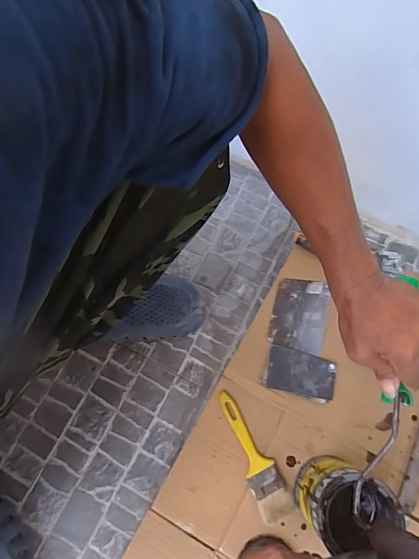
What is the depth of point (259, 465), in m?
0.558
